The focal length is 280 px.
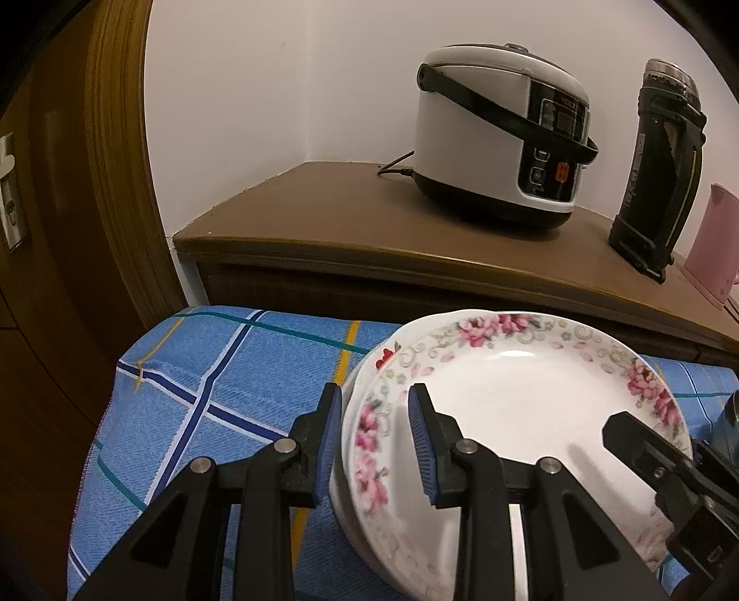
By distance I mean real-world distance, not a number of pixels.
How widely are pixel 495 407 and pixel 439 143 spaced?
9.70 inches

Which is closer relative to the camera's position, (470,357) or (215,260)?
(470,357)

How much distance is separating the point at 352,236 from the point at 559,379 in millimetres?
192

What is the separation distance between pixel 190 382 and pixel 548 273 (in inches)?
11.31

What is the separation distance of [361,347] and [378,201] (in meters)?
0.20

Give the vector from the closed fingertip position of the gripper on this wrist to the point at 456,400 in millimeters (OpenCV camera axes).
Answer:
(44, 7, 6)

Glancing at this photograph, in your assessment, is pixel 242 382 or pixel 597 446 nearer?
pixel 597 446

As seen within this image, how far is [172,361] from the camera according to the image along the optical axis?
0.17 m

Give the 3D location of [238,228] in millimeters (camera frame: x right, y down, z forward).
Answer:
(-129, -87, 244)

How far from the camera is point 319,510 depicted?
112 millimetres

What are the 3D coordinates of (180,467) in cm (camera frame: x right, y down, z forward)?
(-10.5, 8.2, 11.3)

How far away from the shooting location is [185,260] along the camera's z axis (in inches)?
10.01

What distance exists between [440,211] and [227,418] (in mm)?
285

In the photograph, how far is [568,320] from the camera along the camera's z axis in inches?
5.89

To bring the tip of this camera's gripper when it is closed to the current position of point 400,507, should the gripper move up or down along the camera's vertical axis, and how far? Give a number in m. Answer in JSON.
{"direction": "down", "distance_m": 0.038}

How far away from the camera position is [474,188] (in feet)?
0.78

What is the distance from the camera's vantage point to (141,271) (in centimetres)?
19.6

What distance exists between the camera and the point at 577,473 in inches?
4.20

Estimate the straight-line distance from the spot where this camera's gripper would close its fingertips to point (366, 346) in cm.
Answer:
6.7

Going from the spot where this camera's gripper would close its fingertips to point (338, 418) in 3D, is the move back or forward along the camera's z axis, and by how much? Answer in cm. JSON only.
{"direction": "back", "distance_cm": 2.5}

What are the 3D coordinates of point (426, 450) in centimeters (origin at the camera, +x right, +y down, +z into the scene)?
(1.7, 4.0, 7.8)

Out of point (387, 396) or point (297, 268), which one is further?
point (297, 268)

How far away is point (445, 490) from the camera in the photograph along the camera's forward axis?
0.06 meters

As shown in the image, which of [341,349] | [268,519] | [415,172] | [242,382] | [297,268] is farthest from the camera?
[415,172]

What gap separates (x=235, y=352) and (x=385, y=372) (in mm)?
114

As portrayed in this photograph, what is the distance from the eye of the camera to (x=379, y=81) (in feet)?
1.34

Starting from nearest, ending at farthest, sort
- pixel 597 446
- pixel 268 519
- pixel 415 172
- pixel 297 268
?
pixel 268 519, pixel 597 446, pixel 297 268, pixel 415 172
